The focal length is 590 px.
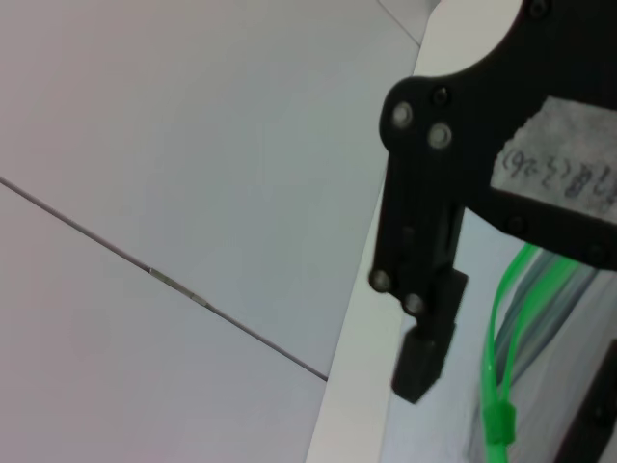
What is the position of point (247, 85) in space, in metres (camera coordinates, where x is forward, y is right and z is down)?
(0.472, -0.044, -0.120)

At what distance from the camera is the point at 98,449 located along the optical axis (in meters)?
0.338

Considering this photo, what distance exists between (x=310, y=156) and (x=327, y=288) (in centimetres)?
11.6

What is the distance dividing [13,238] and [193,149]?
0.138 metres

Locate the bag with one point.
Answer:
[553,298]

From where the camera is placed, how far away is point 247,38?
0.486 m

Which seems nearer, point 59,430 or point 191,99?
point 59,430

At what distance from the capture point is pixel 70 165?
1.171ft

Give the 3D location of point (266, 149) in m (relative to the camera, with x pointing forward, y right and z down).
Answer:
(0.471, -0.029, -0.068)

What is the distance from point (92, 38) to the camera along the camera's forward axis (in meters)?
0.382

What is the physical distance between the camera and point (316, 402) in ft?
1.486

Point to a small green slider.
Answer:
(498, 424)

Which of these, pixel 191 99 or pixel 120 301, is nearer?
pixel 120 301

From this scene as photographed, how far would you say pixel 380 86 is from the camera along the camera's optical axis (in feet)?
2.034

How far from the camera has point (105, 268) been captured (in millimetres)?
359

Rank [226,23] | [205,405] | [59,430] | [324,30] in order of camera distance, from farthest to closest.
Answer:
1. [324,30]
2. [226,23]
3. [205,405]
4. [59,430]

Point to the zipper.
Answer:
[503, 327]

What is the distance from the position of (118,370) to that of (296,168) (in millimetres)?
221

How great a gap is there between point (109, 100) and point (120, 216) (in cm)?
7.7

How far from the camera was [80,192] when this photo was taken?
0.358 metres
